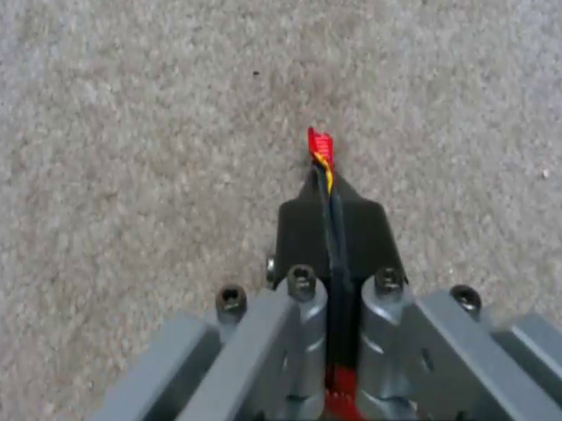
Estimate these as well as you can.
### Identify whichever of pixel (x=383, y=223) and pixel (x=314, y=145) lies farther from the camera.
pixel (x=314, y=145)

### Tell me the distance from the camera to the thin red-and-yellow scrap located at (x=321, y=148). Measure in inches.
approx. 5.2 inches

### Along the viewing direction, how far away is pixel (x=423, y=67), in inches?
approx. 6.0 inches

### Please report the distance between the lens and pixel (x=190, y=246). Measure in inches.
approx. 4.9 inches

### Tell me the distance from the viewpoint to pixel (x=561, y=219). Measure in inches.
approx. 5.5 inches

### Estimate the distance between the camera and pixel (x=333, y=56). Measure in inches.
approx. 5.9 inches

